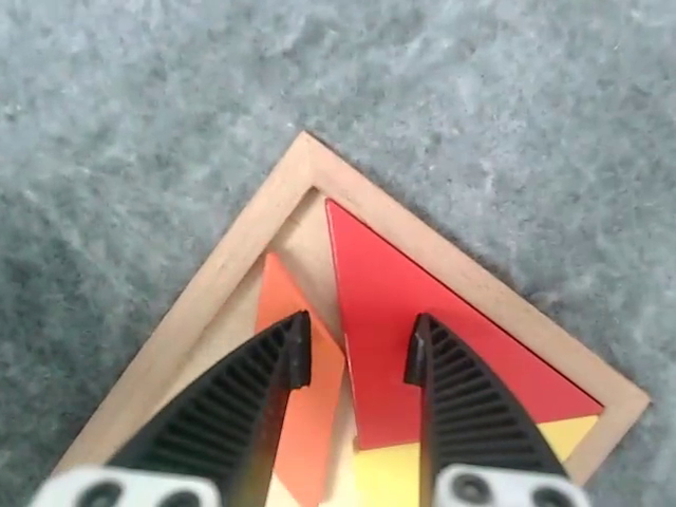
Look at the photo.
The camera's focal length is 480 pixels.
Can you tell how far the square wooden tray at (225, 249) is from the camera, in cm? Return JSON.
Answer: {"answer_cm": 12.8}
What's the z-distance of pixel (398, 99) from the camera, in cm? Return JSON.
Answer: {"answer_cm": 12.7}
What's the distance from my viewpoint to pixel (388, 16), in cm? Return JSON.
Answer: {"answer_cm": 12.5}
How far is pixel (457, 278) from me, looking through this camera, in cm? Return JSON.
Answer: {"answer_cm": 12.7}
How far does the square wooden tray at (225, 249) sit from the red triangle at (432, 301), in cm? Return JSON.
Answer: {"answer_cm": 5.7}
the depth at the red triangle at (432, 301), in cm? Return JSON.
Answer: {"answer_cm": 12.8}
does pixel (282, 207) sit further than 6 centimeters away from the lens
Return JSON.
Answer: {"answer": true}
